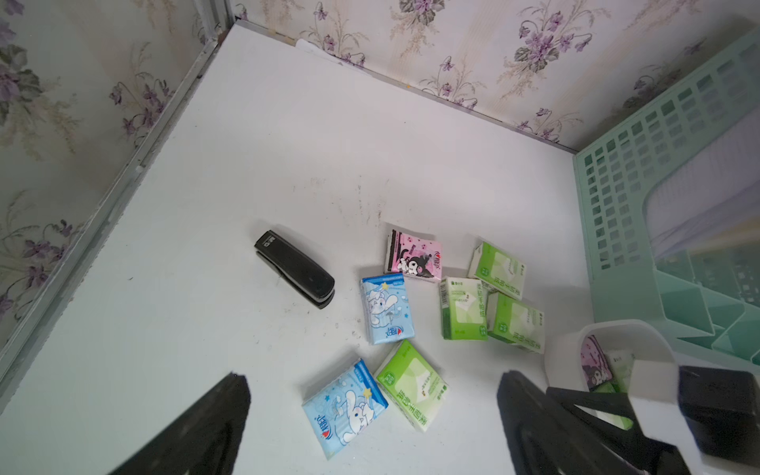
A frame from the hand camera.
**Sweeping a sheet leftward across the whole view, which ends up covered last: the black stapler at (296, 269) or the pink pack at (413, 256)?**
the black stapler

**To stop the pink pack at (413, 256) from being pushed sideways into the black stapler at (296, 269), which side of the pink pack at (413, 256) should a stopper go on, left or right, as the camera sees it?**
left

